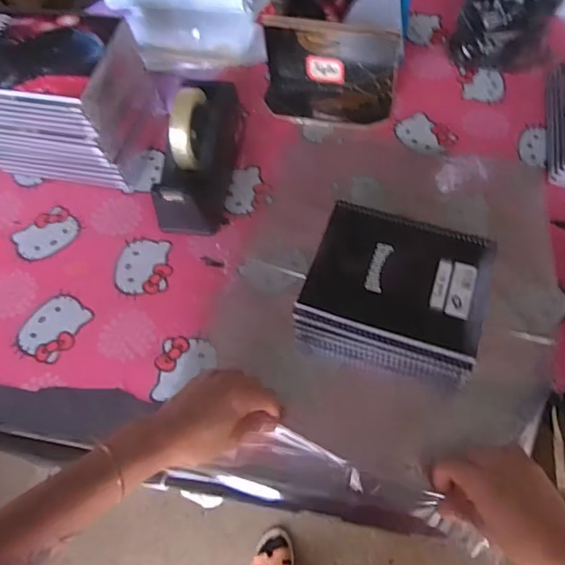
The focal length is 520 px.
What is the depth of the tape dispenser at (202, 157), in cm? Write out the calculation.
Edges: (212, 80), (183, 233)
Actual span ≈ 20.4 cm
Span in pixels = √((212 - 183)² + (233 - 80)²) = 156 px
Distance = focal length × actual span / span in pixels = 520 × 20.4 / 156 = 68.0 cm
